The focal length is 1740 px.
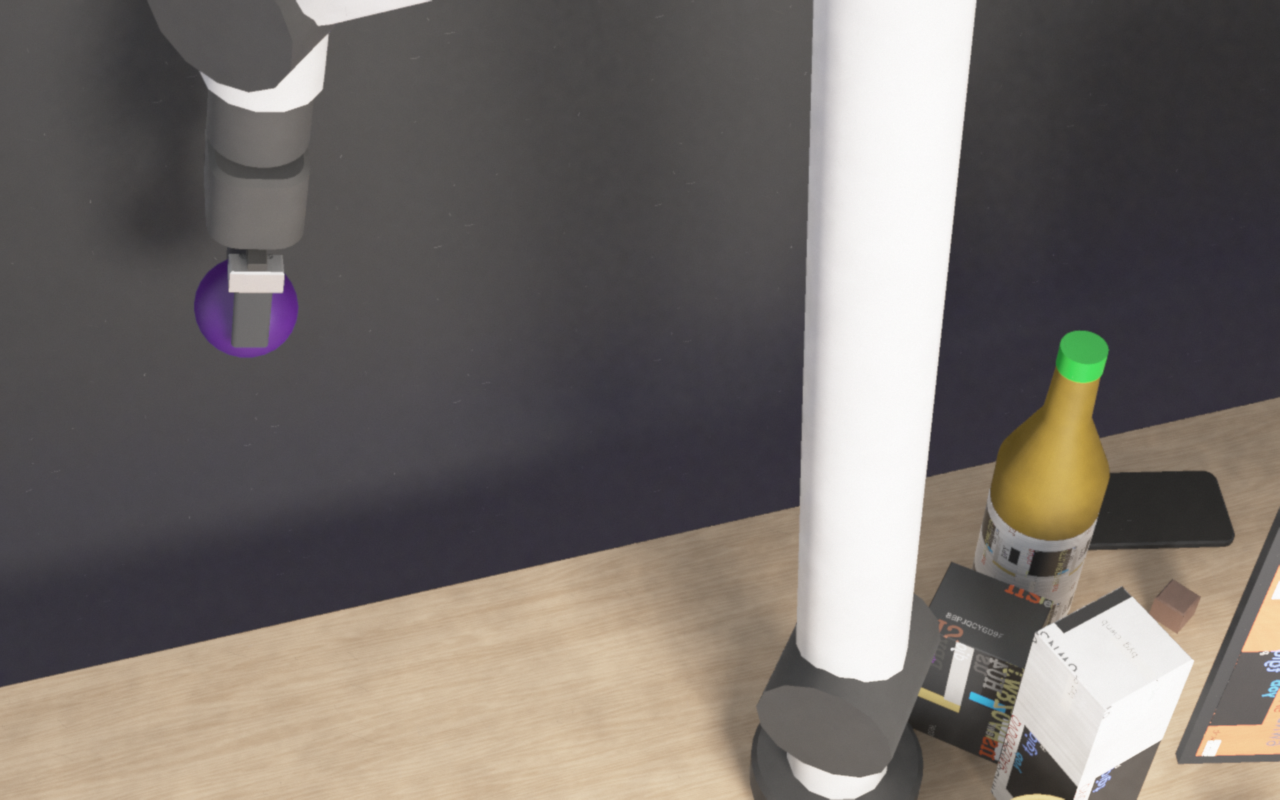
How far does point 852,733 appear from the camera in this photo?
42.88 inches

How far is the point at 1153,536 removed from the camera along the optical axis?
53.95 inches

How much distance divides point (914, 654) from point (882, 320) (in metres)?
0.331

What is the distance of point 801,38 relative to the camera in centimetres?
127.1

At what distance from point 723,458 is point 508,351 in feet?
0.898

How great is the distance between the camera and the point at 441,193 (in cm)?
128.2

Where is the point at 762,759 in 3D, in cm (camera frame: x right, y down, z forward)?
(8.5, 25.0, 120.6)

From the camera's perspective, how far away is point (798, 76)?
1296 millimetres

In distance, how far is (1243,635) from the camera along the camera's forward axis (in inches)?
39.98

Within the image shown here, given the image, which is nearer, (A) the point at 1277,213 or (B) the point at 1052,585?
(B) the point at 1052,585

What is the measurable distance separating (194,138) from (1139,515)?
779 millimetres

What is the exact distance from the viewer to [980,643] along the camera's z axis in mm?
1165

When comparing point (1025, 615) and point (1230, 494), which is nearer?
point (1025, 615)

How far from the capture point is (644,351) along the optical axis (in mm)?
1467

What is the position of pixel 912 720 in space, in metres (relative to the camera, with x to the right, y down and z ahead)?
(0.197, 0.232, 1.255)

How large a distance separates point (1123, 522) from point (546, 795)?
51.0cm

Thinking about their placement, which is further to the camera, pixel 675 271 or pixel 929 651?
pixel 675 271
